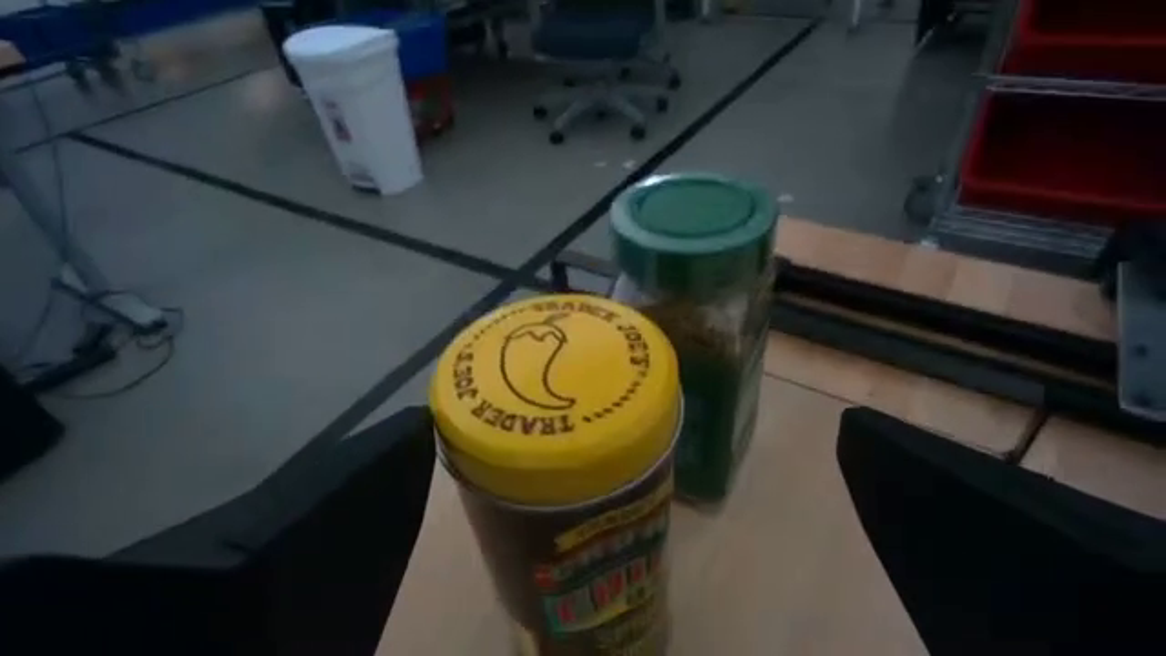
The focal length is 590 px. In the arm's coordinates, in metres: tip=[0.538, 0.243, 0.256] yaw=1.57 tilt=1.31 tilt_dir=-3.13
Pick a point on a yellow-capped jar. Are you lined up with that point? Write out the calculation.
Yellow-capped jar: at (554, 463)
Spot straight below the gripper: (641, 435)
Gap right in the image ≈ -0.015 m
Gap up in the image ≈ -0.014 m
Image right, in the arm's axes = (cos(yaw), sin(yaw)) = (cos(1.57), sin(1.57)) = (0.001, 1.000)
Image up, in the arm's axes = (-sin(yaw), cos(yaw)) = (-1.000, 0.001)
Move = gap right × image right + gap up × image up = -0.015 × (0.001, 1.000) + (-0.014) × (-1.000, 0.001) = (0.014, -0.015) m
Target = tip + move = (0.538, 0.243) + (0.014, -0.015) = (0.552, 0.228) m
Distance to move = √(0.014² + (-0.015)²) = 0.021 m
Lined up (within 0.02 m)? 0.021 ≥ 0.02, so no
